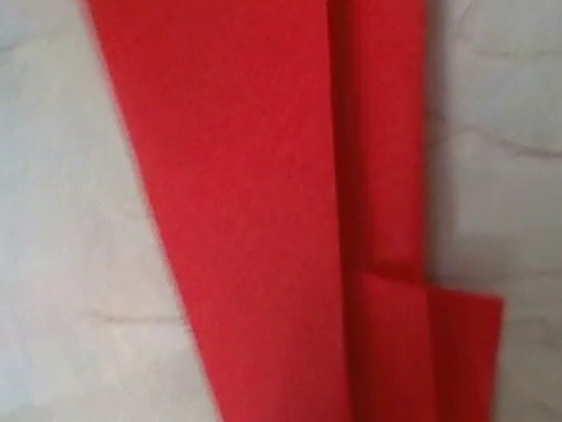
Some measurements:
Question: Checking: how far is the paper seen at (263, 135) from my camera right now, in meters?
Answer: Looks like 0.093 meters.

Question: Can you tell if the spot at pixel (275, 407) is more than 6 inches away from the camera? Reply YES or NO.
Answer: NO

